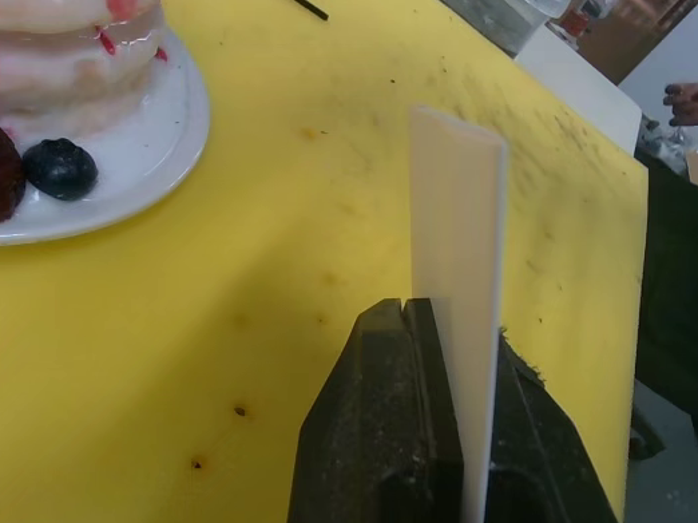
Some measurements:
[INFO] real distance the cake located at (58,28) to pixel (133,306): 6 centimetres.
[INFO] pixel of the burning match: No burning match in this image.
